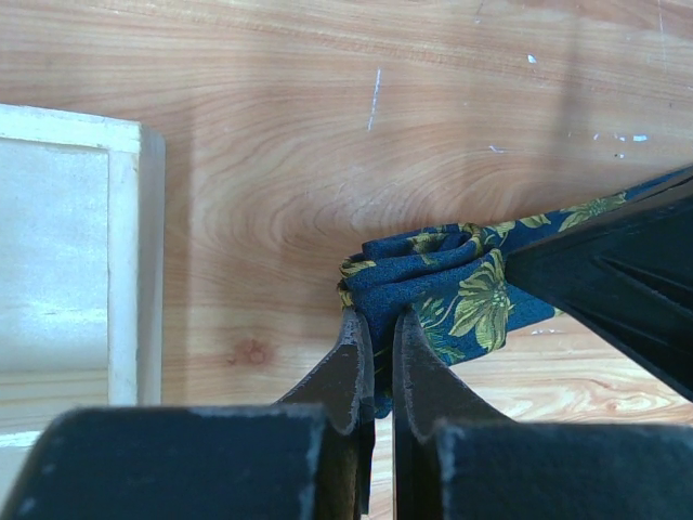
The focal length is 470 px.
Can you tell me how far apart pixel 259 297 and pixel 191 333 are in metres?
0.03

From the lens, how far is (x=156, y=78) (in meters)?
0.16

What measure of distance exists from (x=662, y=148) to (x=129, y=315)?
236 millimetres

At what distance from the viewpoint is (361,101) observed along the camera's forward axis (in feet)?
0.57

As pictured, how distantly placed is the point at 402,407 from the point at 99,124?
88 millimetres

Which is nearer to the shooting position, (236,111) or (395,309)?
(395,309)

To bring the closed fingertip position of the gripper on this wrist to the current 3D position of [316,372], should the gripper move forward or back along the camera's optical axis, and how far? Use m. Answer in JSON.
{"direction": "back", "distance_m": 0.054}

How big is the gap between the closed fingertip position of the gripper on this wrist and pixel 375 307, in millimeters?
17

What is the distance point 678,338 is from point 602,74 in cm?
12.7

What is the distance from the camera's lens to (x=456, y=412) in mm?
73

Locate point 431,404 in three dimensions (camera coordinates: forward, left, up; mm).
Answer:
(76, -14, -24)

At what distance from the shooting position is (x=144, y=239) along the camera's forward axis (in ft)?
0.40

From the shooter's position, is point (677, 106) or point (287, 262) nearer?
point (287, 262)

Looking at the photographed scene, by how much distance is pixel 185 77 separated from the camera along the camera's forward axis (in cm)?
15.8

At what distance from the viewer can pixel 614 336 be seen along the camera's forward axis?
0.14m

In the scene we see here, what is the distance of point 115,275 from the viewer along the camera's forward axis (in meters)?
0.11

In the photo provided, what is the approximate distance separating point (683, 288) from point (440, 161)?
0.10 metres

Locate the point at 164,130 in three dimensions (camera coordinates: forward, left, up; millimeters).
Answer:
(159, 59, 42)

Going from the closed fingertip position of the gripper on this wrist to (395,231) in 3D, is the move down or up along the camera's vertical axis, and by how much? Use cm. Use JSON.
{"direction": "up", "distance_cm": 3.0}

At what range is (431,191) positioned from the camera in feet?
0.61

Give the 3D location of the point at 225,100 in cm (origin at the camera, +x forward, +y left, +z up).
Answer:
(16.2, 4.0, 5.4)

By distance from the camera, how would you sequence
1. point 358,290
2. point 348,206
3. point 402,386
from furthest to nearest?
point 348,206 → point 358,290 → point 402,386

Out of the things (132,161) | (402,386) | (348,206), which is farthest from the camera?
(348,206)

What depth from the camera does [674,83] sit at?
208 millimetres

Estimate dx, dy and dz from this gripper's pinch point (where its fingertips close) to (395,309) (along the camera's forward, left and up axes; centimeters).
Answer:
(-1.3, -0.2, 0.4)

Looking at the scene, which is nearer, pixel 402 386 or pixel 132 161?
pixel 402 386

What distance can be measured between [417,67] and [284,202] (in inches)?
2.82
